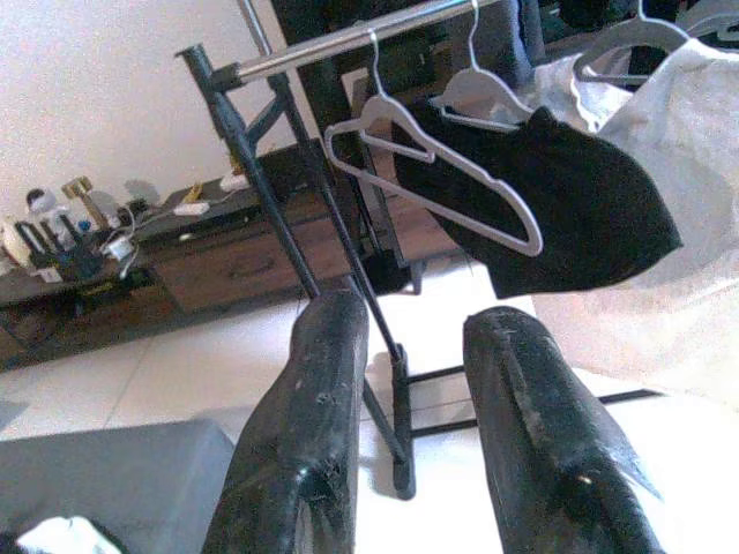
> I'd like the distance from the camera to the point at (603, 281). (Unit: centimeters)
45.2 cm
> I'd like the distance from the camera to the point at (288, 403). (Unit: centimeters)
6.7 cm
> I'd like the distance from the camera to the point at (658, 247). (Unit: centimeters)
39.5 cm
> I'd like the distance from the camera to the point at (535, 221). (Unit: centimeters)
45.0 cm
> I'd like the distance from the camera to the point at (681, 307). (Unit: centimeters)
51.0 cm
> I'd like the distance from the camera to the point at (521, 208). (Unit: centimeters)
44.1 cm
